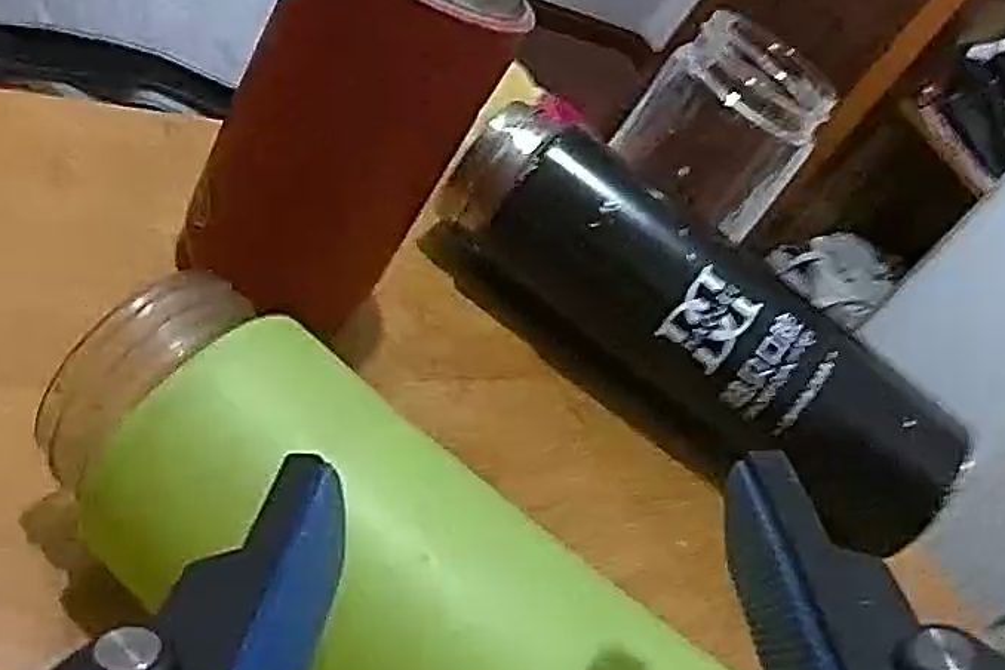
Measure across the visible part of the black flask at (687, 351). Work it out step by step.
Physical size: about 6.3 cm
Opposite edges: (648, 403), (756, 260)
Size in pixels = sqrt((756 - 648)^2 + (403 - 260)^2) = 179 px
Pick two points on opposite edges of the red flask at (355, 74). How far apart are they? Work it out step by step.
Physical size: about 5.9 cm
Opposite edges: (264, 27), (468, 132)
Size in pixels = sqrt((468 - 264)^2 + (132 - 27)^2) = 229 px
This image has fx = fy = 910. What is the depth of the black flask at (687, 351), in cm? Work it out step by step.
Depth = focal length * physical size / size in pixels = 910 * 6.3 / 179 = 32.0 cm
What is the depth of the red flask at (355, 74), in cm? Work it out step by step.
Depth = focal length * physical size / size in pixels = 910 * 5.9 / 229 = 23.4 cm
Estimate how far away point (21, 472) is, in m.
0.171
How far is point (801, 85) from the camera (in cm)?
35.2
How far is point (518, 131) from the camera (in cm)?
31.2
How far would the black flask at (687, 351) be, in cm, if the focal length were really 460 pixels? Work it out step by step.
Depth = focal length * physical size / size in pixels = 460 * 6.3 / 179 = 16.2 cm
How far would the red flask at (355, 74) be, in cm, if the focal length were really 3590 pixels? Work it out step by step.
Depth = focal length * physical size / size in pixels = 3590 * 5.9 / 229 = 92.5 cm
